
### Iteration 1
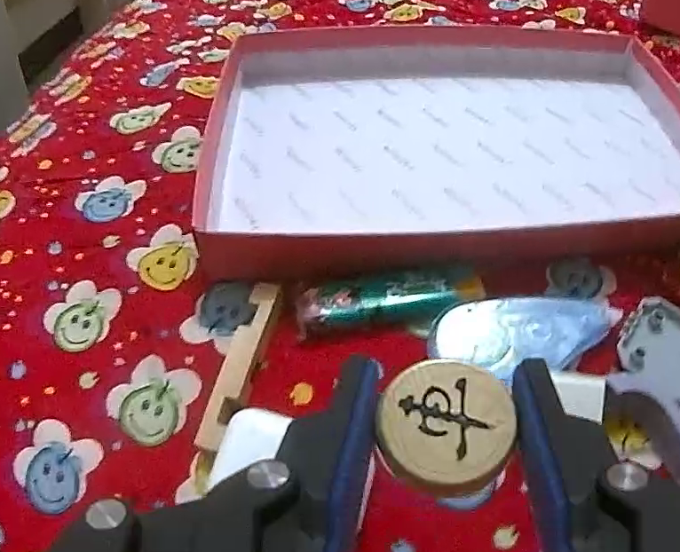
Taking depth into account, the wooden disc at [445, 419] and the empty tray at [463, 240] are 12.4 centimeters apart.
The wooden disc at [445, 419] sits 11.1 centimeters from the camera.
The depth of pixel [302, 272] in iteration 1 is 23.7 centimeters.

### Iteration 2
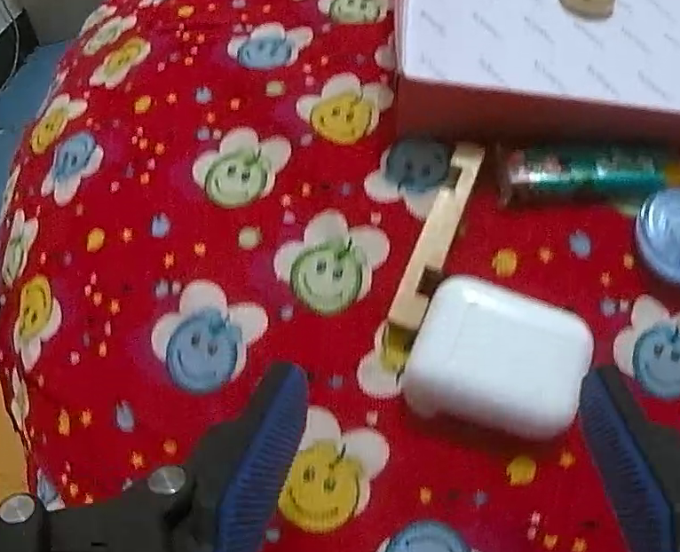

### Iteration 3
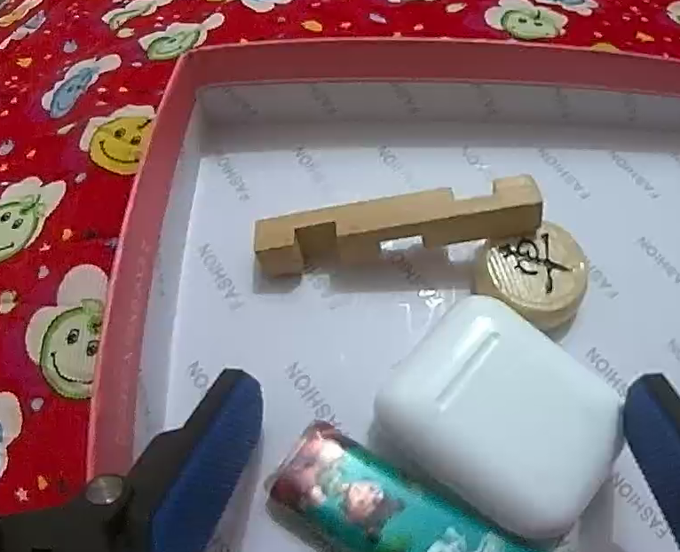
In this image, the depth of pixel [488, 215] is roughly 13.5 centimeters.
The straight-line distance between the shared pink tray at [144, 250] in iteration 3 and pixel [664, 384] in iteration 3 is 12.4 centimeters.

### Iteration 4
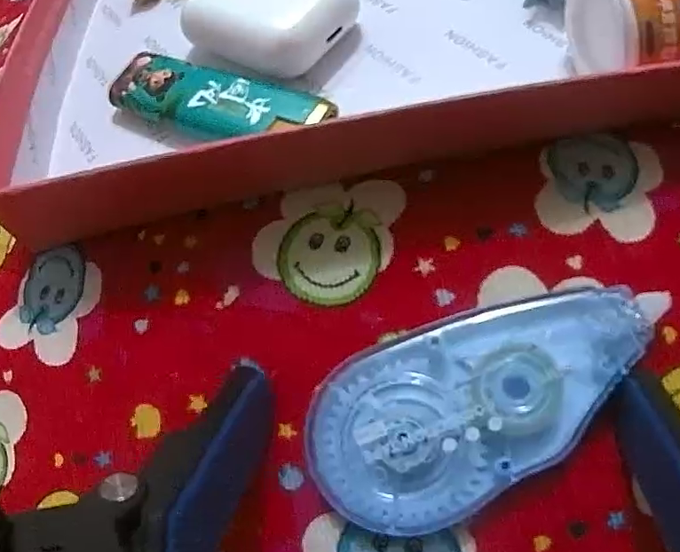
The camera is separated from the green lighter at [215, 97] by 14.9 centimeters.
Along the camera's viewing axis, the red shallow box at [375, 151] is 12.9 centimeters out.
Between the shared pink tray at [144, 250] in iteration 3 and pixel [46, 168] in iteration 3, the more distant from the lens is pixel [46, 168] in iteration 3.
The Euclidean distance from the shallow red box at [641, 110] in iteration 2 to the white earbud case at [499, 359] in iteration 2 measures 11.1 centimeters.
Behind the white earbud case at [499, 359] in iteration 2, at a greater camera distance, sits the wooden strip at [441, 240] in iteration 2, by 2.9 centimeters.
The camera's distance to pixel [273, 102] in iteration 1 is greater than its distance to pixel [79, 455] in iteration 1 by 13.2 centimeters.
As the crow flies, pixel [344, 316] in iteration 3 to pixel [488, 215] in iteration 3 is 4.7 centimeters.
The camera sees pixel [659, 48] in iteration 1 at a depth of 40.7 centimeters.
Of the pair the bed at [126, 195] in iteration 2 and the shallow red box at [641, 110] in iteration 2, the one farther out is the bed.
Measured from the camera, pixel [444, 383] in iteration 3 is 11.5 centimeters away.
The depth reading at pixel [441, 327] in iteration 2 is 16.4 centimeters.
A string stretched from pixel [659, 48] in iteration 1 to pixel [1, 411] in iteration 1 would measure 55.9 centimeters.
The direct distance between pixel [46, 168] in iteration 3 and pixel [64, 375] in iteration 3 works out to 8.1 centimeters.
